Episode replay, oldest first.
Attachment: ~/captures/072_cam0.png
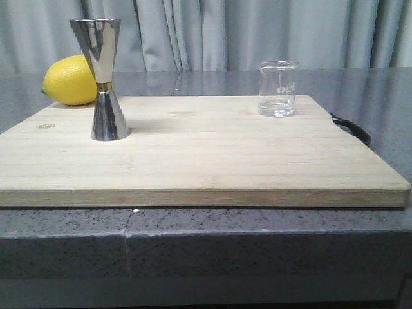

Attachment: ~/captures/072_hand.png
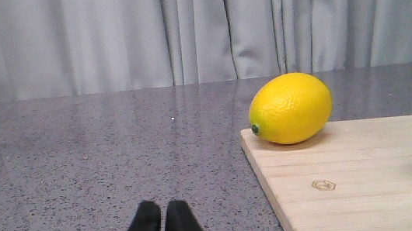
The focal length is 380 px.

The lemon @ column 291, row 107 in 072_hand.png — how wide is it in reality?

7.6 cm

